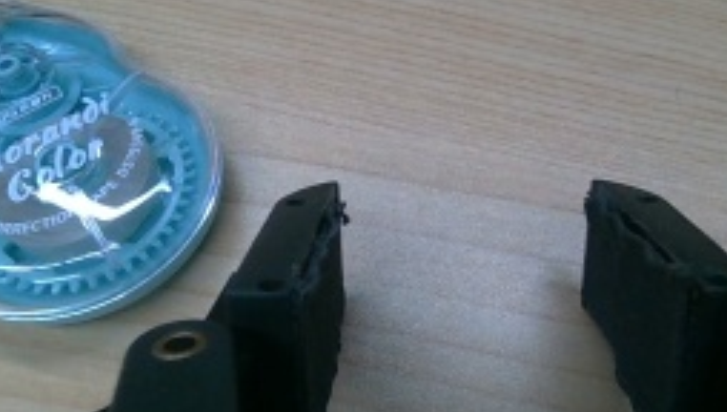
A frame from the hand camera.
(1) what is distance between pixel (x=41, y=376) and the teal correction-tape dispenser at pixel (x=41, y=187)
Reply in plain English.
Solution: Around 3.2 centimeters.
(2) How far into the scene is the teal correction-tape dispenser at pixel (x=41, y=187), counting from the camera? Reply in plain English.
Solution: The teal correction-tape dispenser at pixel (x=41, y=187) sits about 11.3 centimeters away.
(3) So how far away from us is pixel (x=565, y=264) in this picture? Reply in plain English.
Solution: Roughly 11.4 centimeters from the viewpoint.
